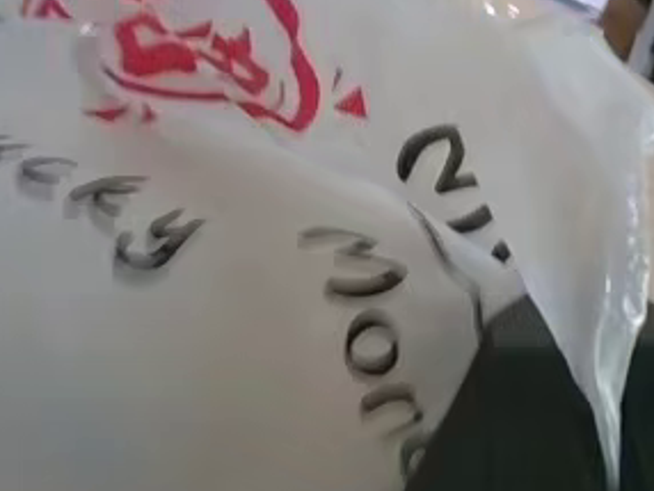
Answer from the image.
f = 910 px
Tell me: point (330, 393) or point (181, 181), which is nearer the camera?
Point (330, 393).
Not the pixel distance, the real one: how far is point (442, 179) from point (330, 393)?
0.029 m.
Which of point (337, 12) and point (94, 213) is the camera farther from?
Point (337, 12).
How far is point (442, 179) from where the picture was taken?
0.107 m.
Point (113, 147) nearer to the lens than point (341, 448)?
No.
